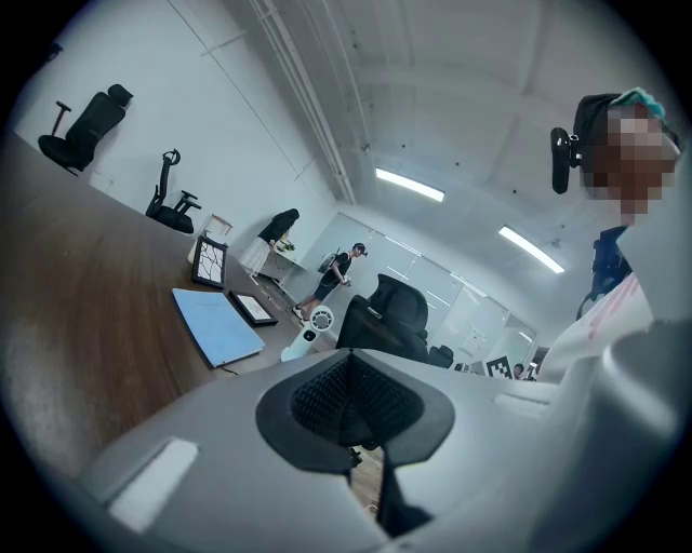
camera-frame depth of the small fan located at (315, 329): 42 centimetres
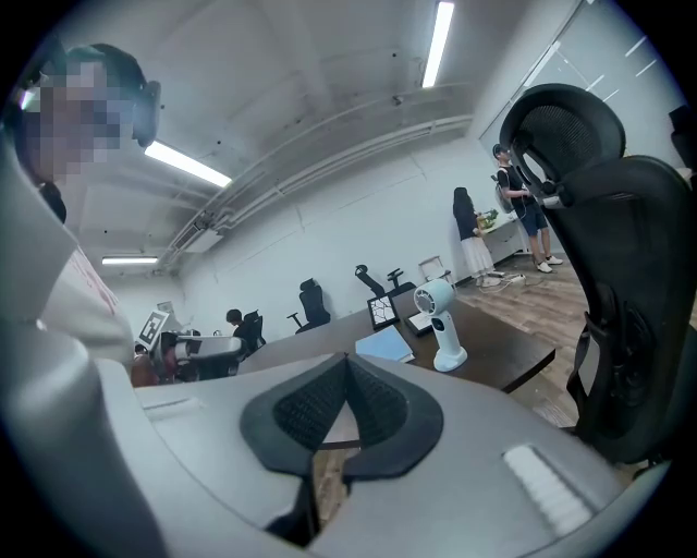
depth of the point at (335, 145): 269 centimetres
